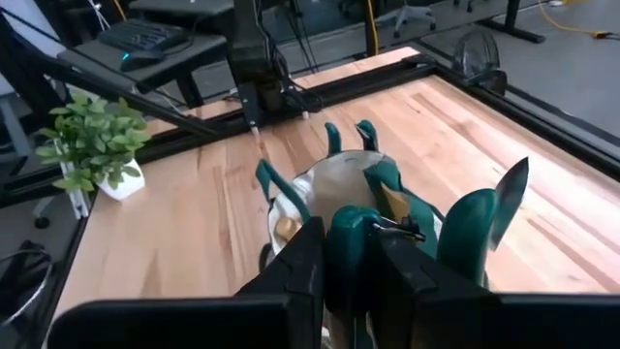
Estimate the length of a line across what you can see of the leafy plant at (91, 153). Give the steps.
True size ≈ 13.7 cm
Edges: (87, 190), (98, 99)
Apparent size = sqrt((98 - 87)^2 + (190 - 99)^2) = 92 px
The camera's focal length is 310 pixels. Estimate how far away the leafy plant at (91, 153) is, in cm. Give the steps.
Distance from the camera = focal length * true size / apparent size = 310 * 13.7 / 92 = 46.2 cm
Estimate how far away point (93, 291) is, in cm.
40.0
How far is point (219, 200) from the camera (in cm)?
49.5
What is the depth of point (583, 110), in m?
1.845
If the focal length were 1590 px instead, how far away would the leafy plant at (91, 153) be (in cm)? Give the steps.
Distance from the camera = focal length * true size / apparent size = 1590 * 13.7 / 92 = 236.8 cm
